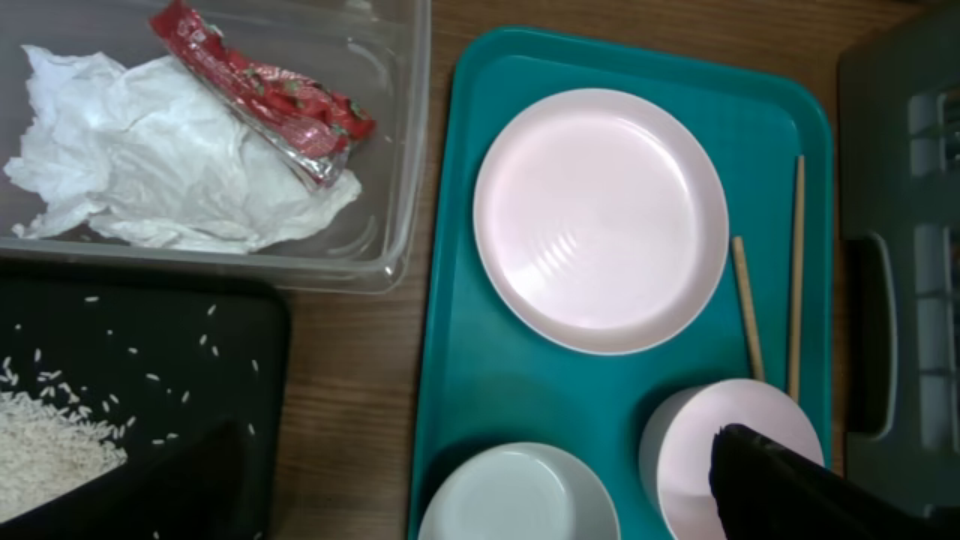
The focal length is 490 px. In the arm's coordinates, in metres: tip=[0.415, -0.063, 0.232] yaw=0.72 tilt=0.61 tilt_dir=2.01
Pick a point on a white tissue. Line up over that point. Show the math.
White tissue: at (141, 162)
Where the gripper would land: (410, 365)
Gap right in the image ≈ -0.161 m
Gap up in the image ≈ 0.118 m
Image right, in the arm's axes = (cos(yaw), sin(yaw)) = (cos(0.72), sin(0.72)) = (0.752, 0.659)
Image up, in the arm's axes = (-sin(yaw), cos(yaw)) = (-0.659, 0.752)
Move = gap right · image right + gap up · image up = -0.161 · (0.752, 0.659) + 0.118 · (-0.659, 0.752) = (-0.199, -0.017) m
Target = tip + move = (0.415, -0.063) + (-0.199, -0.017) = (0.216, -0.080) m
Length of the move = √((-0.199)² + (-0.017)²) = 0.200 m
Lined up to begin with (within 0.02 m)? 0.200 ≥ 0.02, so no
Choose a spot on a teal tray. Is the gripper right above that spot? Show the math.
Teal tray: at (512, 389)
Where the gripper would land: (410, 365)
Gap right in the image ≈ 0.069 m
Gap up in the image ≈ -0.015 m
Image right, in the arm's axes = (cos(yaw), sin(yaw)) = (cos(0.72), sin(0.72)) = (0.752, 0.659)
Image up, in the arm's axes = (-sin(yaw), cos(yaw)) = (-0.659, 0.752)
Move = gap right · image right + gap up · image up = 0.069 · (0.752, 0.659) + (-0.015) · (-0.659, 0.752) = (0.062, 0.034) m
Target = tip + move = (0.415, -0.063) + (0.062, 0.034) = (0.477, -0.029) m
Length of the move = √(0.062² + 0.034²) = 0.071 m
Lined up (within 0.02 m)? 0.071 ≥ 0.02, so no
